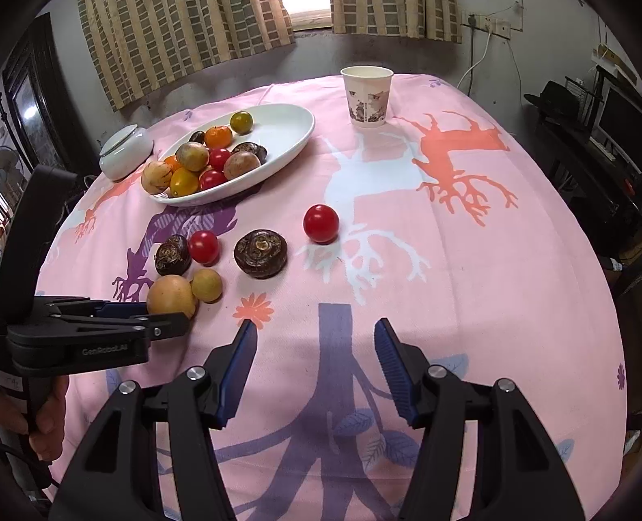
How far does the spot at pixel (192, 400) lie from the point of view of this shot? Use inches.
Approx. 2.4 inches.

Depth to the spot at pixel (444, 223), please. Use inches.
Approx. 7.9 inches.

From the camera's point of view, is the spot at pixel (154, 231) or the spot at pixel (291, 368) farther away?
The spot at pixel (154, 231).

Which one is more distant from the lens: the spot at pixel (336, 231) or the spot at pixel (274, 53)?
The spot at pixel (274, 53).

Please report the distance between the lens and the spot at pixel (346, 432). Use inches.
Approx. 5.0 inches.

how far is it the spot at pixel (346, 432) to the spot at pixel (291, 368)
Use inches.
Approx. 2.3 inches.

